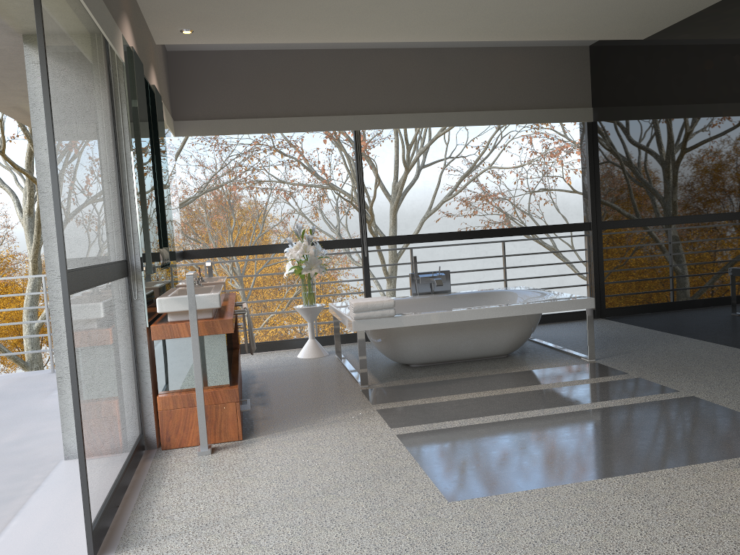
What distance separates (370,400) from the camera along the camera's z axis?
14.3 feet

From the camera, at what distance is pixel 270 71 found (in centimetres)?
634

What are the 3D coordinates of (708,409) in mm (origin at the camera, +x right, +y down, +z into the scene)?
(1943, 794, 3677)

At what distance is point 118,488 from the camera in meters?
2.87

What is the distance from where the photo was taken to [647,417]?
3606mm

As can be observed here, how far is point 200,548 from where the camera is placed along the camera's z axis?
2422mm

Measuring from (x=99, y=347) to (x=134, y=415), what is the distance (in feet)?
1.77

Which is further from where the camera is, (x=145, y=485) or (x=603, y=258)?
(x=603, y=258)

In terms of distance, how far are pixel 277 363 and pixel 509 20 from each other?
3.56 metres

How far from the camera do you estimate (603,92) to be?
679 cm

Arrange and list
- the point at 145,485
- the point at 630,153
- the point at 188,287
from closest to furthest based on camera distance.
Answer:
the point at 145,485 → the point at 188,287 → the point at 630,153

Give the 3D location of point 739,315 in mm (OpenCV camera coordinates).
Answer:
(2973, 357, 5154)

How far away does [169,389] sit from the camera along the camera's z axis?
3.65 meters

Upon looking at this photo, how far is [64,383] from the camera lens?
3.52 meters

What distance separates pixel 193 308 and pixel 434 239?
12.3 feet

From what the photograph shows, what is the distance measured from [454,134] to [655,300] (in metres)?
3.67

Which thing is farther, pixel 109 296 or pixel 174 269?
pixel 174 269

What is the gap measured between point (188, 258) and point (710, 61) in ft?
16.2

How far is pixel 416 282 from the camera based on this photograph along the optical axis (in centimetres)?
617

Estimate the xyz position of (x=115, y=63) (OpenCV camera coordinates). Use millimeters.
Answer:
(-1390, -1130, 3496)

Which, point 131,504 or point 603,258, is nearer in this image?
point 131,504

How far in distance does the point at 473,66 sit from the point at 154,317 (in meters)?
4.48

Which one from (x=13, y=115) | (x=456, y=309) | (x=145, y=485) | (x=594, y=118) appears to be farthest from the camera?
(x=594, y=118)
